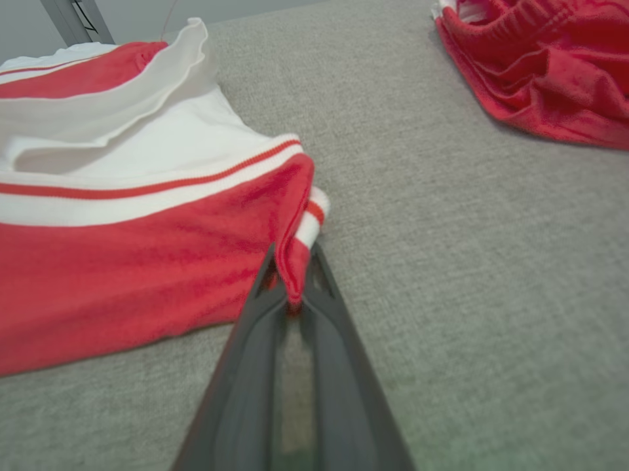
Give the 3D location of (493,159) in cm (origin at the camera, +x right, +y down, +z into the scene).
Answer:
(6.9, -2.9, 12.6)

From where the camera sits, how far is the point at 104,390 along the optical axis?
0.080 meters

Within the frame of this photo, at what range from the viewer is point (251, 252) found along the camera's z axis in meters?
0.097

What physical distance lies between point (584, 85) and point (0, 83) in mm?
267

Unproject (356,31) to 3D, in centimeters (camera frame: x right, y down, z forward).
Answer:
(2.8, -13.5, 21.0)

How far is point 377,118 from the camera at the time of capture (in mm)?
145

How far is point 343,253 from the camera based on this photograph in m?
0.103

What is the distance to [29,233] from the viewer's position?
9.8 centimetres

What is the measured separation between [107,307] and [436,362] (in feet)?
0.294

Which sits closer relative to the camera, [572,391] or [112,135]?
[572,391]

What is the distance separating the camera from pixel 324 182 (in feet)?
0.397

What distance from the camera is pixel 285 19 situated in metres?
0.238

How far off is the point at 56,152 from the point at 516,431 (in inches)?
6.77

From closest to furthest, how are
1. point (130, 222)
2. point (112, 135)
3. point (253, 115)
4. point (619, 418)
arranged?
1. point (619, 418)
2. point (130, 222)
3. point (112, 135)
4. point (253, 115)

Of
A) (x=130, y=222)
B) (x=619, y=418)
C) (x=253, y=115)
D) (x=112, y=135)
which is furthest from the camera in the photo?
(x=253, y=115)

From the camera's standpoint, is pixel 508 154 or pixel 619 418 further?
pixel 508 154

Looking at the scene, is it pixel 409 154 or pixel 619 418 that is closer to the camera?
pixel 619 418

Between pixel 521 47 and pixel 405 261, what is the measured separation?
0.342 feet

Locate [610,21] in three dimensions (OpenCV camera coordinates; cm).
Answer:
(10.4, -7.5, 11.1)

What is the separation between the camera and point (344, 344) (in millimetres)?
66

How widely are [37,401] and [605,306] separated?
157 mm

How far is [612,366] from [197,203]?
0.123 m

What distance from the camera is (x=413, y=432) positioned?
0.247ft
